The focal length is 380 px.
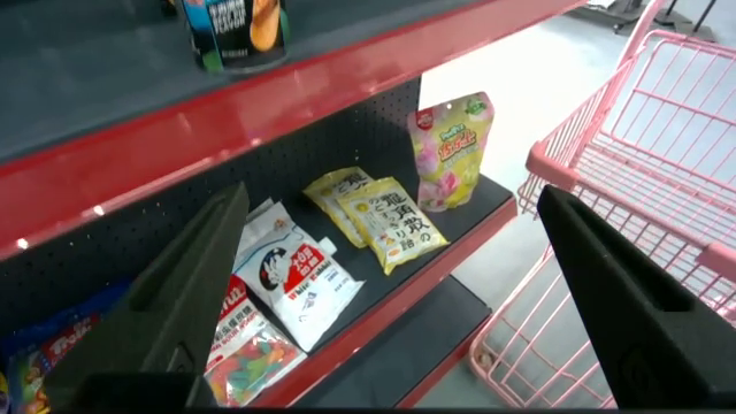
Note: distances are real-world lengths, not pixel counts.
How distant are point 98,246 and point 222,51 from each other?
0.45 meters

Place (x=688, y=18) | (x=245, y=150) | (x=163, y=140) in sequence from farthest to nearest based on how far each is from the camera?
(x=688, y=18) > (x=245, y=150) > (x=163, y=140)

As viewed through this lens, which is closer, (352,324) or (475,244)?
(352,324)

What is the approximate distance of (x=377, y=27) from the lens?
29.4 cm

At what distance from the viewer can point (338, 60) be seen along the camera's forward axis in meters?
0.27

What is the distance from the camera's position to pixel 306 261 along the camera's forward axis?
0.59 metres

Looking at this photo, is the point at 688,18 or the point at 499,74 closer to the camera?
the point at 499,74

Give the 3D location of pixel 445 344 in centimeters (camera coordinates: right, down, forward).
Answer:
(18.5, 30.4, 91.5)

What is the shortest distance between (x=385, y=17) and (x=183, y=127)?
0.18 meters

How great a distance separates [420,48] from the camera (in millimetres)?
316

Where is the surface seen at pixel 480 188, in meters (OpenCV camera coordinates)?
(0.226, -0.060, 0.768)

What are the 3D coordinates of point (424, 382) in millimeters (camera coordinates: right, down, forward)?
(130, 379, 877)

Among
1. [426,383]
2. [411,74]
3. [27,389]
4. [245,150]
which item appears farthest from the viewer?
[426,383]

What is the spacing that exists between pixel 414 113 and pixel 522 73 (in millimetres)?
1879

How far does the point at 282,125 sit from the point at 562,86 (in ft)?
7.43

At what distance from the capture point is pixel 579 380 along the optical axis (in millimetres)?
878

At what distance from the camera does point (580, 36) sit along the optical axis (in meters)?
2.55

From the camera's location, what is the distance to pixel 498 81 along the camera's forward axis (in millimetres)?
2113

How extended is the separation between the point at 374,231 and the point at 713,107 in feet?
7.87

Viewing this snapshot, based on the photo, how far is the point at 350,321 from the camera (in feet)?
1.86

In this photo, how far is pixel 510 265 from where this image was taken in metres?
1.17

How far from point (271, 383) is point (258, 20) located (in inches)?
17.26

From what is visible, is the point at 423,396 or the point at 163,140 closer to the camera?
the point at 163,140
